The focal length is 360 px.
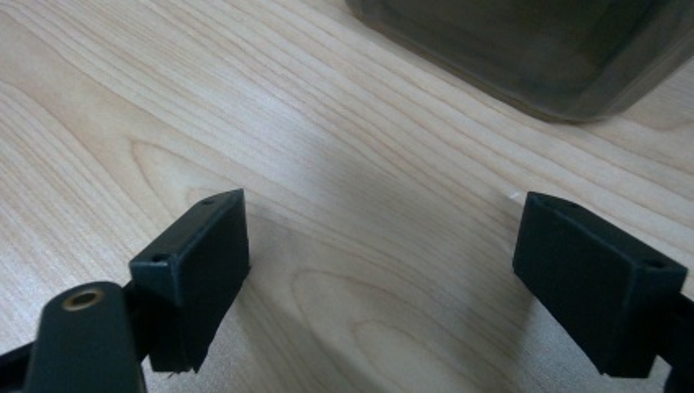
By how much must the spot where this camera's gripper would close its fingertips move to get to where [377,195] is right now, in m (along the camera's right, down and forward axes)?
(0.001, -0.007, 0.000)

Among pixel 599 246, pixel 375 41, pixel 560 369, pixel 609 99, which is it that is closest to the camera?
pixel 599 246

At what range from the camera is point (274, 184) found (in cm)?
11.4

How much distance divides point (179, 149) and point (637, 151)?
0.16 m

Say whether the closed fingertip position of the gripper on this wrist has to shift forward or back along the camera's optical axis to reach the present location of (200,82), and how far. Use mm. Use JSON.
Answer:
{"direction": "forward", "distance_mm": 23}

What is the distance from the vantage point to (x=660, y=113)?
0.418 feet

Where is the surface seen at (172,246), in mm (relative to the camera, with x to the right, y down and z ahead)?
(-32, 9, 65)

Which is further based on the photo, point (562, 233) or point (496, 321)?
point (496, 321)

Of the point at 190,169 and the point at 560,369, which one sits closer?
the point at 560,369

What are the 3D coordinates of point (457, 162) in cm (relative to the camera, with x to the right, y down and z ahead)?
(3.7, -1.1, 11.8)

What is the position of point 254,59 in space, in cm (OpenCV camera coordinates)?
(-3.7, -5.4, 14.1)

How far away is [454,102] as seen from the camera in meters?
0.13

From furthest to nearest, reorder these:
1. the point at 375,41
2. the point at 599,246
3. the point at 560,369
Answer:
the point at 375,41
the point at 560,369
the point at 599,246

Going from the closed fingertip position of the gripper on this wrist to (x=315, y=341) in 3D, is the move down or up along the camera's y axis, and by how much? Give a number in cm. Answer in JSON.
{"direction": "down", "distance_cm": 3.1}

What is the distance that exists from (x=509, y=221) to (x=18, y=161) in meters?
0.16

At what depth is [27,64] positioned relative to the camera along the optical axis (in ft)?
0.46

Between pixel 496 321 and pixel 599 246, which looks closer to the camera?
pixel 599 246

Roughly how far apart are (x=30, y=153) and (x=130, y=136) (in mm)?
33

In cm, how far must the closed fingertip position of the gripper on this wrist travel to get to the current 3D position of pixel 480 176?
3.7

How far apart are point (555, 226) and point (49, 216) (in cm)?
14.1

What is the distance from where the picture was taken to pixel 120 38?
0.15 metres

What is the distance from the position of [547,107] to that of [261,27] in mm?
117

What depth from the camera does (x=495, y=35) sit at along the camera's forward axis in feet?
0.38

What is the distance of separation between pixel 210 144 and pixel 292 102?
0.03 meters

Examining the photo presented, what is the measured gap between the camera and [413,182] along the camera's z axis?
11.4 cm

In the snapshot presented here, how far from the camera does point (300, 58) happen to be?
0.14 metres

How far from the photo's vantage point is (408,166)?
118 millimetres
